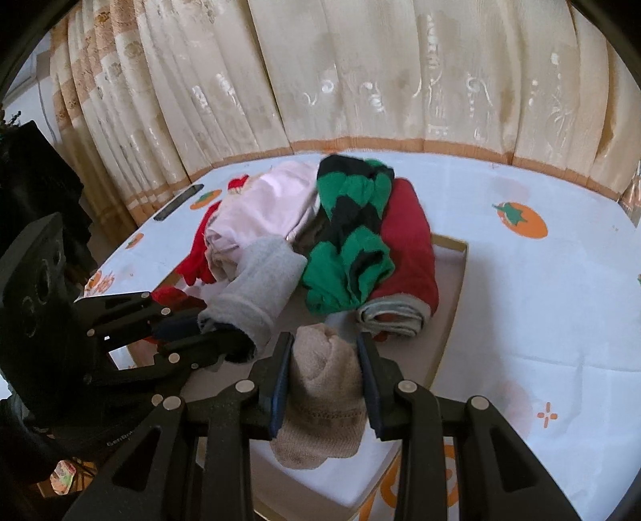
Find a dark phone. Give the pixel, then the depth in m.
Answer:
[178,202], 0.570 m

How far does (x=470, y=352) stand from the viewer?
15.7 cm

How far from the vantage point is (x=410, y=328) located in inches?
6.30

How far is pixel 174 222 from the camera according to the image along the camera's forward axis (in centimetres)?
47.8

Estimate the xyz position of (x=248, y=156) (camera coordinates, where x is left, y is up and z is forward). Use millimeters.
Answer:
(217, 345, 628)

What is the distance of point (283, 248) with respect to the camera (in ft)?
0.527

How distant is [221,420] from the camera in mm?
60

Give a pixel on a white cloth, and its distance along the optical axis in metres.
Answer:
(521, 304), 0.168 metres

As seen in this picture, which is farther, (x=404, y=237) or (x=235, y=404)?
(x=404, y=237)

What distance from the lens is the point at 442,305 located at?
188 mm

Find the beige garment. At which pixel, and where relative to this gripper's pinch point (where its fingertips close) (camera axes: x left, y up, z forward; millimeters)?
(320, 385), offset (2, -7, -39)

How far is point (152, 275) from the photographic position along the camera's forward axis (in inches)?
13.50

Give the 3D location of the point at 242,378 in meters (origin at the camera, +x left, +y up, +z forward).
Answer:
(0.068, -0.086, 0.188)

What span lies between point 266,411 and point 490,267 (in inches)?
9.25

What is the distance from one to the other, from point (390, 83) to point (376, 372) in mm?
485

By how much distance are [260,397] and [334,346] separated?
3.8 centimetres

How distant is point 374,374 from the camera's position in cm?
8.6

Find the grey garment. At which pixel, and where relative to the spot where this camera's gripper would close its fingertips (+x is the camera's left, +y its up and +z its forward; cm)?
(261,284), offset (3.8, 3.2, 1.3)

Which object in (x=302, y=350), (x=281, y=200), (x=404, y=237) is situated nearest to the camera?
(x=302, y=350)

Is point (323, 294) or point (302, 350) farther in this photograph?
point (323, 294)

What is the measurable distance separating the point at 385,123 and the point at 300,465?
1.765ft

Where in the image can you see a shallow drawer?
(460, 260)
